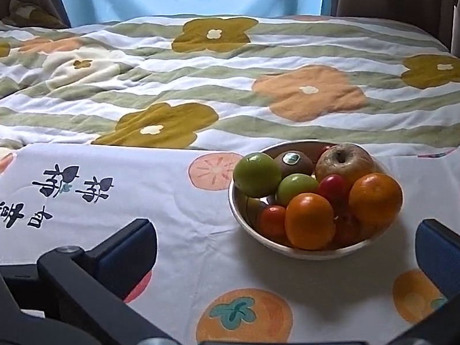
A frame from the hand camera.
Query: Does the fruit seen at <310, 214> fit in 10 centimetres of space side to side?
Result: Yes
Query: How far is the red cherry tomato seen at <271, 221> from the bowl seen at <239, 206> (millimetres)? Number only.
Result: 52
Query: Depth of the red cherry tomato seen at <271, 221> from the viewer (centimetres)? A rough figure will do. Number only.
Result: 45
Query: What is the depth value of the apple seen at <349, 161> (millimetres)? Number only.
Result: 493
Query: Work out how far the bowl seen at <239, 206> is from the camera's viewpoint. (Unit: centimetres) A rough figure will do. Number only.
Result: 49
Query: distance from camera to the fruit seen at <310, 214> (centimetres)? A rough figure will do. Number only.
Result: 42
